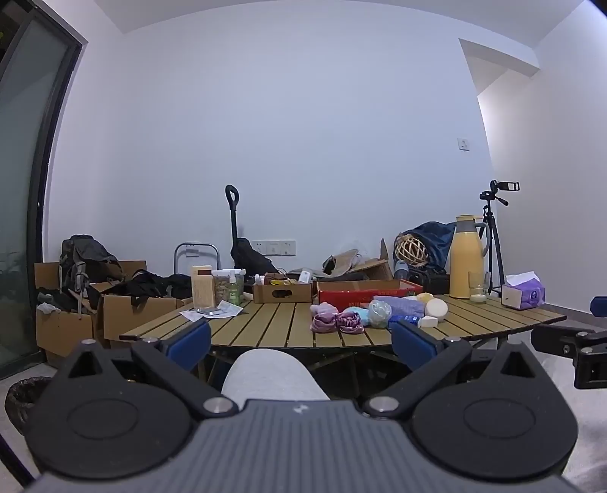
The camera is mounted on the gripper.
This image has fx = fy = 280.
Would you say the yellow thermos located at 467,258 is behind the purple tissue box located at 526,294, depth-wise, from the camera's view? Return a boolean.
true

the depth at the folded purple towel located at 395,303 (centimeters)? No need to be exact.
72 centimeters

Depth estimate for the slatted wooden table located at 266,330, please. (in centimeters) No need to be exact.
68 centimeters

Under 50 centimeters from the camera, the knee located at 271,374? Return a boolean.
true

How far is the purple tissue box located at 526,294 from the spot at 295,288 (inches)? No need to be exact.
31 inches

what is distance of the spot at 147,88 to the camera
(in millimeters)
1637 millimeters

